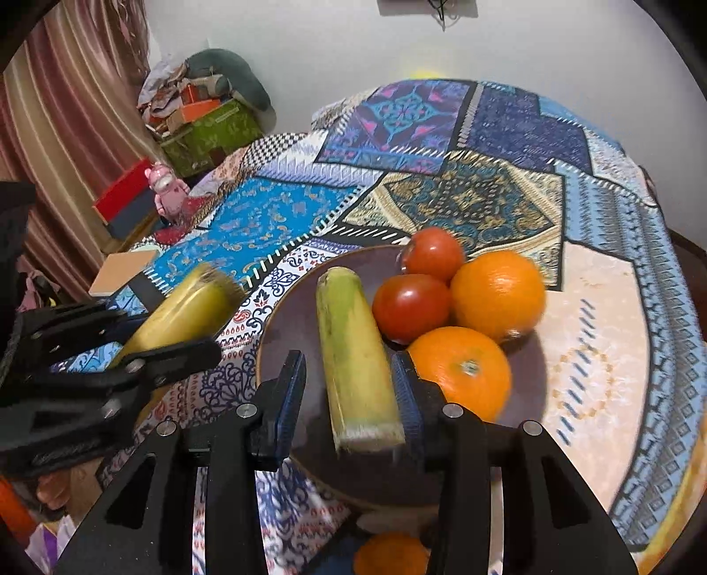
Would a depth camera at this viewpoint give the greenish banana a greater depth reading than the pink figurine?
=> No
If an ultrasonic sensor beside the lens pinged both, which echo would return last: the pink figurine or the greenish banana?
=> The pink figurine
To set a block down between the greenish banana and the pink figurine in the image, which side of the greenish banana should it go on, right or left?
=> Left
A vertical line sweeps across the photo from right to left. Which does it reach last, the greenish banana or the pink figurine?
=> The pink figurine
A horizontal line sweeps down the photo from the top edge. Which of the pink figurine or the greenish banana does it touch first?
=> The pink figurine
